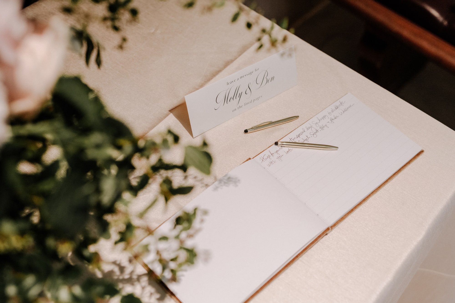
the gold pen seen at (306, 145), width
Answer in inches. 0.3 in.
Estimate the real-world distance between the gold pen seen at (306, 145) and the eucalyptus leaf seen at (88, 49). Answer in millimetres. 429 mm.
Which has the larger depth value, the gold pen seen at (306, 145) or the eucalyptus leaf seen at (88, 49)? The gold pen.
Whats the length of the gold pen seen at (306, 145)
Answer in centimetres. 11.5 cm.
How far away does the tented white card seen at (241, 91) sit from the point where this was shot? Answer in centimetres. 87.5 cm.
